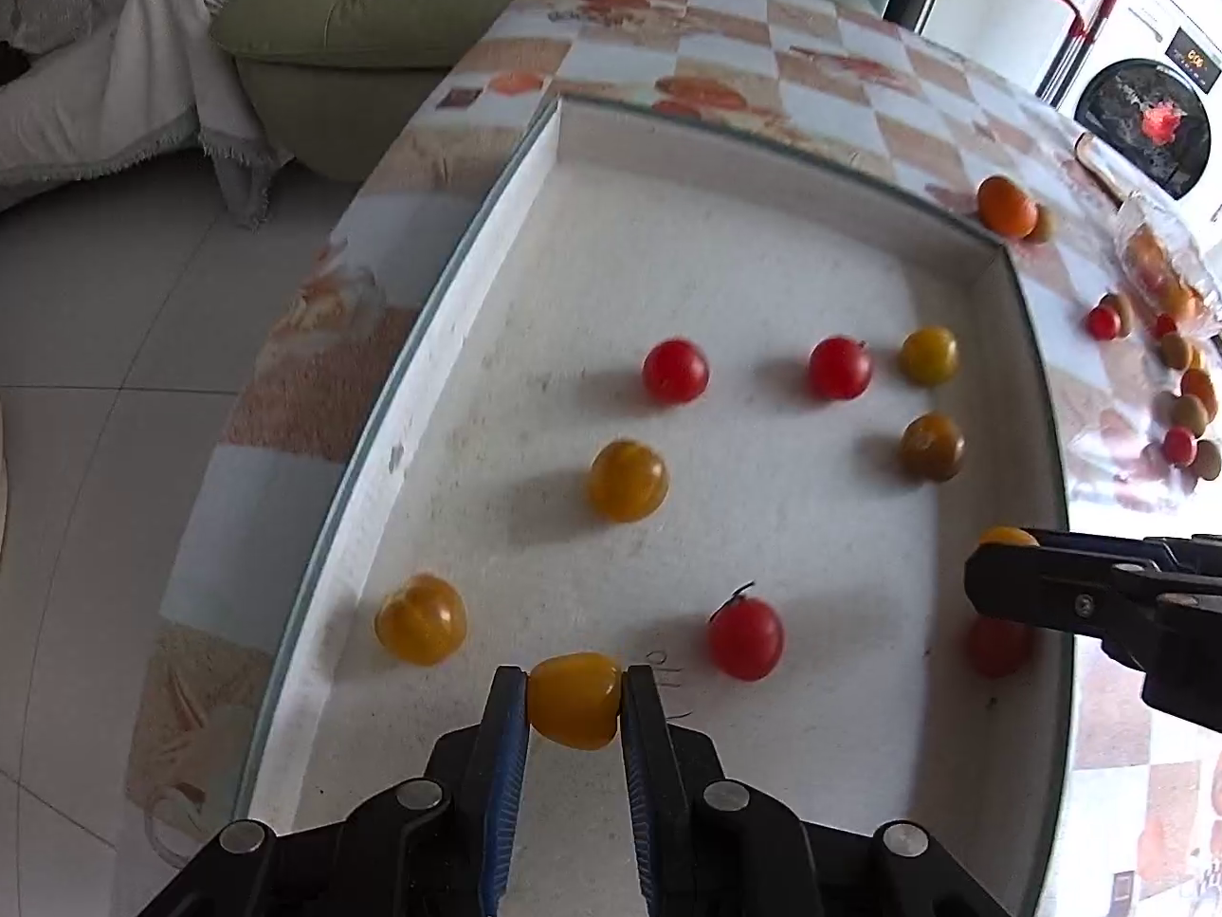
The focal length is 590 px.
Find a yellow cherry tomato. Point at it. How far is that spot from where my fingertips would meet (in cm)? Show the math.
Where the fingertips would meet: at (574, 685), depth ≈ 13.1 cm
Yellow cherry tomato: at (419, 623), depth ≈ 13.4 cm
Forward = object depth − fingertip depth = 13.4 − 13.1 = 0.3 cm
Right of the fingertips ≈ -3.7 cm
Down from the fingertips ≈ -1.3 cm
Straight-line distance = √(forward² + right² + down²) = √(0.3² + (-3.7)² + (-1.3)²) = 3.9 cm
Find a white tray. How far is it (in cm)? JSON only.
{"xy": [629, 229], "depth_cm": 20.5}
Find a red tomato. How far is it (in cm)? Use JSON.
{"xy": [677, 371], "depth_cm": 16.3}
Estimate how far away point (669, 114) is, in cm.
19.4
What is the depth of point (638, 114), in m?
0.194
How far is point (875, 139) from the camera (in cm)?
25.6
